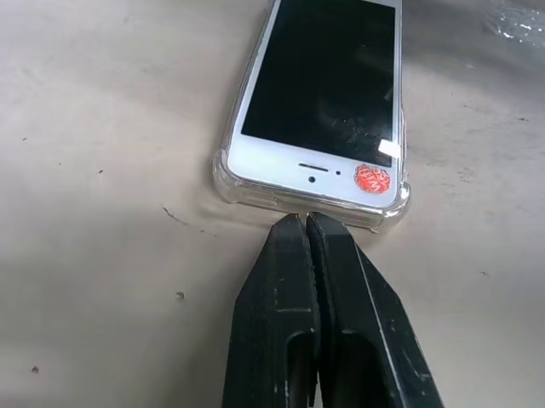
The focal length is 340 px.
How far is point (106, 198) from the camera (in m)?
0.106
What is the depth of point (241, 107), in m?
0.114
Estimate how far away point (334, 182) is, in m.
0.106
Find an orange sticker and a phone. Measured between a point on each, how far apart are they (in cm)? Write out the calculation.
Orange sticker: pixel (373, 180), depth ≈ 10.8 cm
Phone: pixel (317, 125), depth ≈ 11.6 cm
Offset across the image ≈ 2.6 cm
Depth offset = 11.6 − 10.8 = 0.8 cm
Straight-line distance = √(offset across the image² + depth offset²) = √(2.6² + 0.8²) = 2.7 cm
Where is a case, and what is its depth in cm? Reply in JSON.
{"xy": [235, 189], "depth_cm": 10.4}
